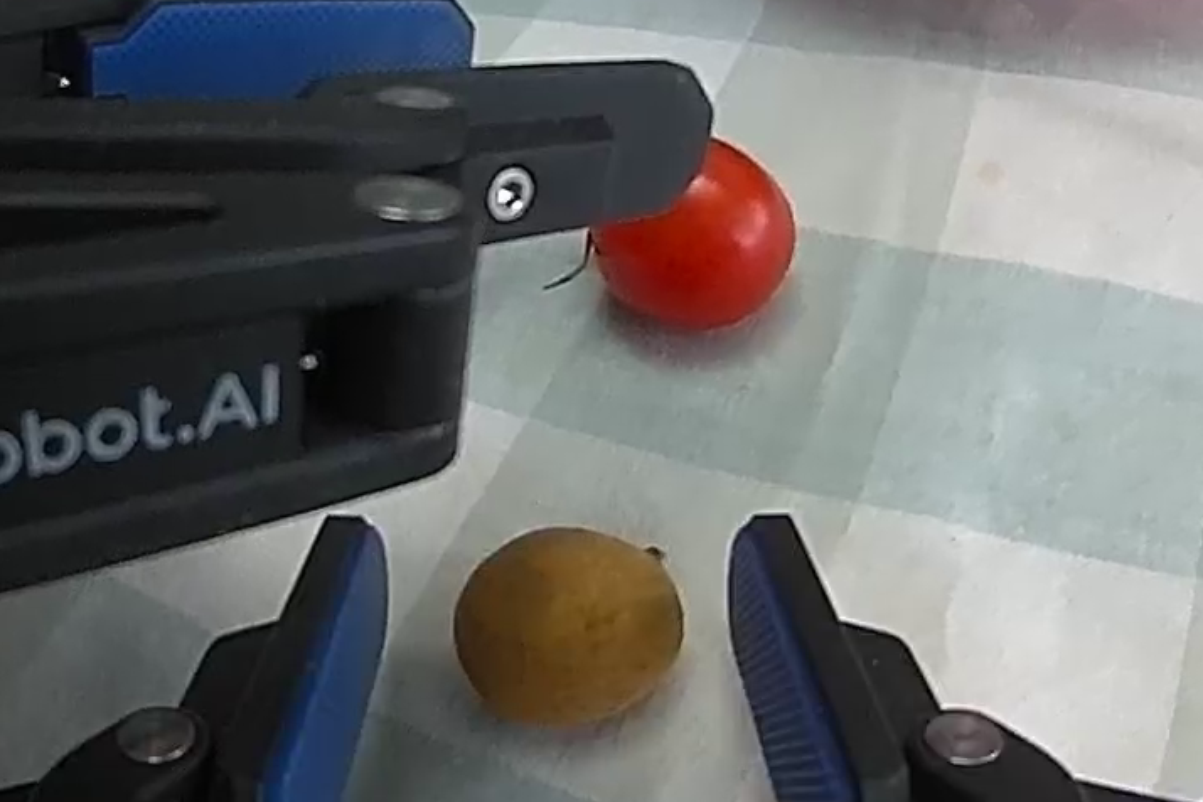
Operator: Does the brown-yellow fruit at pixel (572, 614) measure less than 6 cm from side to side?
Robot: Yes
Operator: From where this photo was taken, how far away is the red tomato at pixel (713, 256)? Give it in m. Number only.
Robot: 0.155
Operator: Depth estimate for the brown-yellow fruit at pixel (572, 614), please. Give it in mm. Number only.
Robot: 116
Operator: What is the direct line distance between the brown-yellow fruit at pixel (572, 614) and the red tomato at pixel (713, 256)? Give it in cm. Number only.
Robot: 6.1
